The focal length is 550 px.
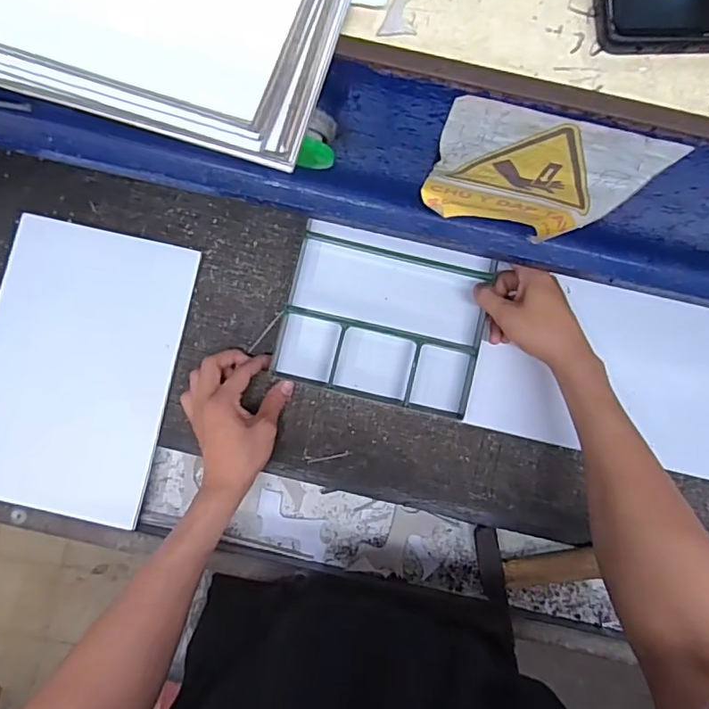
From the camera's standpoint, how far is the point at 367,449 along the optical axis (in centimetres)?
58.5

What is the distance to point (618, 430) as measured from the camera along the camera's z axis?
0.439 meters

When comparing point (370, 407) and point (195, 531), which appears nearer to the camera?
point (195, 531)

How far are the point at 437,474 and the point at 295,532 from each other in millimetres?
168

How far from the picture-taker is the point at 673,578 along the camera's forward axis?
379 mm

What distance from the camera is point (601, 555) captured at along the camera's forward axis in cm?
42.7

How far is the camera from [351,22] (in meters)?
0.279

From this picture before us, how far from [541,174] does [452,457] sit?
0.329 m

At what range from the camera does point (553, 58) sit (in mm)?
280

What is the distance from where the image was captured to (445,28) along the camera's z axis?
0.282 m

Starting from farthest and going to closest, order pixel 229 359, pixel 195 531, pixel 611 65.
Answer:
pixel 229 359, pixel 195 531, pixel 611 65

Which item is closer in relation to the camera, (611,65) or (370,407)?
(611,65)

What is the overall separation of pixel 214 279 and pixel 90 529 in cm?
29.3

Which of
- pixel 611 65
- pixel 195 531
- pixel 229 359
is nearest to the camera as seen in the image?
pixel 611 65

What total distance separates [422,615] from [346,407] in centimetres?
21.2

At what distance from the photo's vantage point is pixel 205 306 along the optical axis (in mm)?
596

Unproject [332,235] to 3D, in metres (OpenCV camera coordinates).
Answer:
(-0.024, -0.131, 0.600)

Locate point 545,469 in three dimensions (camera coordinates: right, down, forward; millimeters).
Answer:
(205, 123, 583)

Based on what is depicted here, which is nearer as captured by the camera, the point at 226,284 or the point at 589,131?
the point at 589,131

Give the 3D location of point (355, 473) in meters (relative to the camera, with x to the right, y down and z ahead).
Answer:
(0.002, 0.126, 0.584)

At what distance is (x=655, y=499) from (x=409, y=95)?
339 millimetres

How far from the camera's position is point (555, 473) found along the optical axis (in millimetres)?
581

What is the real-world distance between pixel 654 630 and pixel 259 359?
40.3 centimetres
